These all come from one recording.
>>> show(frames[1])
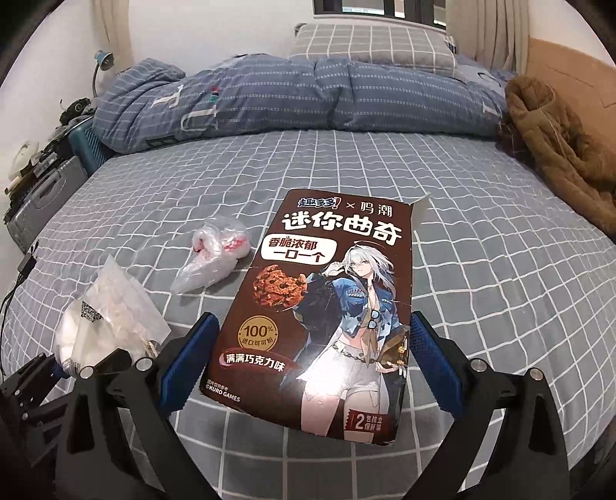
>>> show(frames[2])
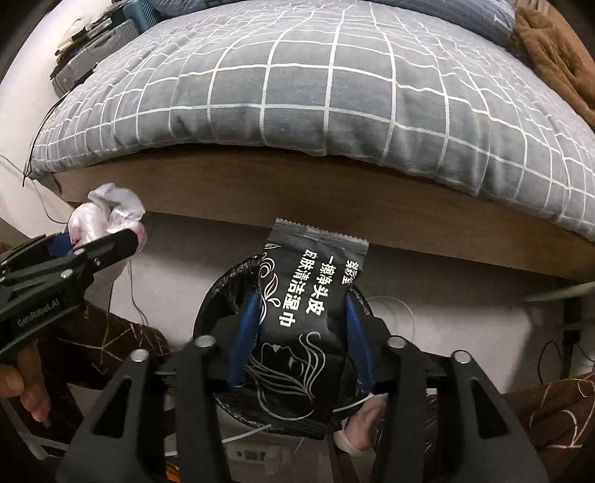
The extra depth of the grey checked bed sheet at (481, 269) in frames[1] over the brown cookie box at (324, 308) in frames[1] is 12.8 centimeters.
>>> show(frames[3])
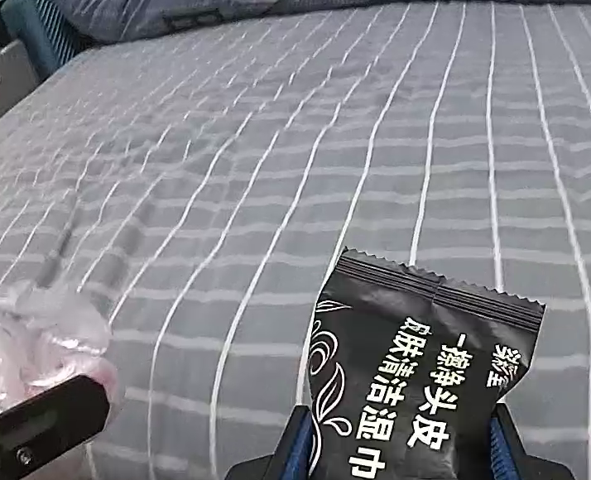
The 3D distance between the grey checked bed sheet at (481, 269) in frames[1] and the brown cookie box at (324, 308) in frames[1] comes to 23.8 centimeters.
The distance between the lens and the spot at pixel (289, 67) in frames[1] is 51.8 centimeters.
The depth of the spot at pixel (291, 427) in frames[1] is 7.7 centimeters.
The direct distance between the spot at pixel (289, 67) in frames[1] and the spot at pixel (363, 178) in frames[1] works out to 42.9 centimeters.
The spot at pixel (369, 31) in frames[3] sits 75.2 centimeters from the camera.
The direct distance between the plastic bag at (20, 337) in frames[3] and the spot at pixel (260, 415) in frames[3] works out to 13.6 centimeters.
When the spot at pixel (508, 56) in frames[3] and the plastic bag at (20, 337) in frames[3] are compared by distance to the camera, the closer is the plastic bag at (20, 337) in frames[3].
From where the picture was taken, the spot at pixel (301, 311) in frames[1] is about 10.8 centimeters away.
